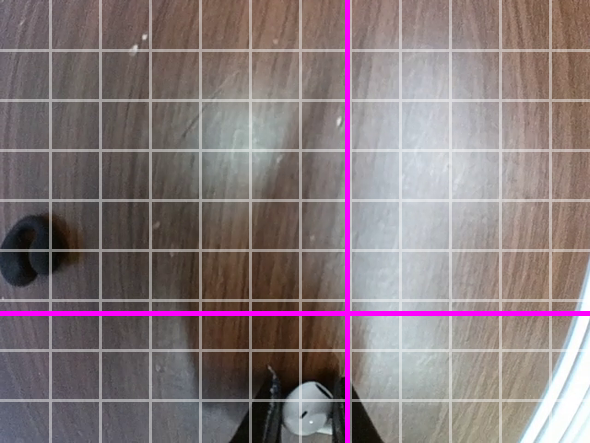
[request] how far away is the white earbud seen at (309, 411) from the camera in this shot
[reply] 8.9 centimeters
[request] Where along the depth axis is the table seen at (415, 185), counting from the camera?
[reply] 8.6 centimeters
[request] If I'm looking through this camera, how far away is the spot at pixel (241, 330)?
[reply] 9.1 centimeters
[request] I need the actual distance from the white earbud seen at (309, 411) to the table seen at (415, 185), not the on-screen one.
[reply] 7.8 centimeters
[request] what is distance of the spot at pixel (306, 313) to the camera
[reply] 9.1 centimeters
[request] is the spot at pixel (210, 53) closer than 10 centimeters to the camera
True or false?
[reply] True
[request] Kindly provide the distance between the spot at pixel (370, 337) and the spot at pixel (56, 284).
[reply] 11.0 centimeters
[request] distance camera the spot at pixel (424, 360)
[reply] 9.6 centimeters
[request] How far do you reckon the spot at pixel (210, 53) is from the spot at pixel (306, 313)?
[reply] 8.2 centimeters
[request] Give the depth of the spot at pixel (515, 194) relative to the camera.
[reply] 8.8 centimeters
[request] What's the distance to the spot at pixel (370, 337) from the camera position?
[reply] 9.3 centimeters
